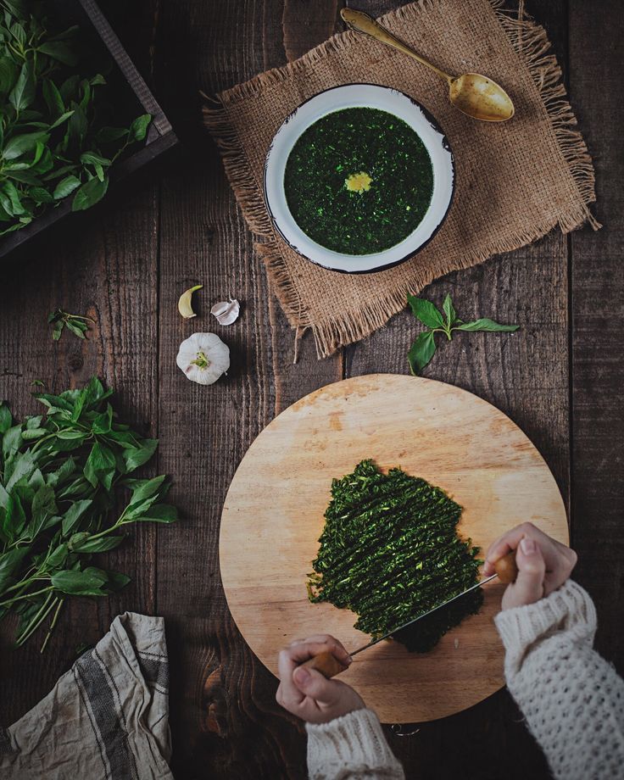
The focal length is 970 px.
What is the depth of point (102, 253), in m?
0.99
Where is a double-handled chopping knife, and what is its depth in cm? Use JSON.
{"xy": [337, 667], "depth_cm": 85.3}
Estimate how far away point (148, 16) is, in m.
0.98
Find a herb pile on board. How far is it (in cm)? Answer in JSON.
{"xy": [394, 555], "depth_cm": 91.4}
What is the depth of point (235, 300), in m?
0.98
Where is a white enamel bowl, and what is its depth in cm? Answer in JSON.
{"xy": [359, 101], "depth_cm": 92.0}
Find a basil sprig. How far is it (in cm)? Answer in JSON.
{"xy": [442, 326], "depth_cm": 95.8}
